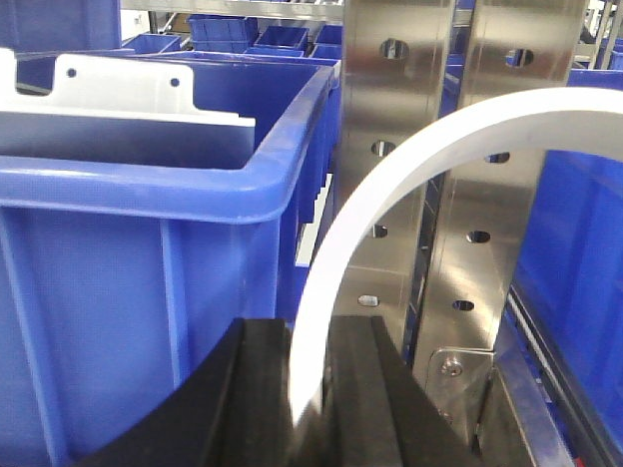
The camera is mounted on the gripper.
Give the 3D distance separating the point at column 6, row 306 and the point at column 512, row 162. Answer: 0.237 m
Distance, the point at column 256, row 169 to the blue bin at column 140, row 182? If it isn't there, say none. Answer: 0.040 m
